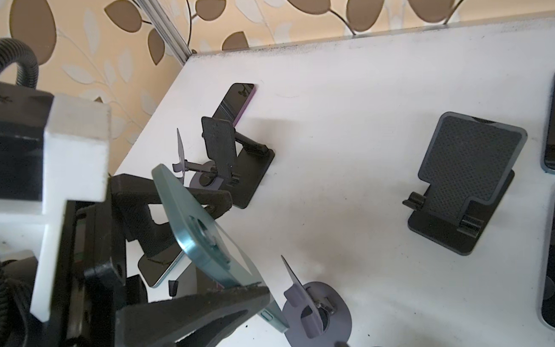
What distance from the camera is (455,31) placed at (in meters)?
0.52

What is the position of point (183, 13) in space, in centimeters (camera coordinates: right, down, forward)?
(-24.7, -38.7, 76.0)

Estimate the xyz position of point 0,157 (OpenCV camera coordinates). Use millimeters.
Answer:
(-92, -5, 87)

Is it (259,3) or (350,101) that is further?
(259,3)

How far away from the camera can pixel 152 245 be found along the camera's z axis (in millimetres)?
213

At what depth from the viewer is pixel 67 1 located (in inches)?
24.16

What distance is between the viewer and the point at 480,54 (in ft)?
1.55

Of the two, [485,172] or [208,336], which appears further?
[485,172]

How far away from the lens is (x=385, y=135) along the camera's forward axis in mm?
455

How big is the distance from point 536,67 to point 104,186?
0.54 metres

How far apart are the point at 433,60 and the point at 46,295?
1.854 ft

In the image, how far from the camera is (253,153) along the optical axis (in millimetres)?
526

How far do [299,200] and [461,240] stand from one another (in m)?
0.21

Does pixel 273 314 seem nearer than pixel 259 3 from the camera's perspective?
Yes

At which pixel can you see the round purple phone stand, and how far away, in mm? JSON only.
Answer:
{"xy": [315, 326], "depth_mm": 333}

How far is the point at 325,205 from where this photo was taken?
1.403ft

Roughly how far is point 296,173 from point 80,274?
37.1 centimetres

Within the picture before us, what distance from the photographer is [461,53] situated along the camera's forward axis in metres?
0.49
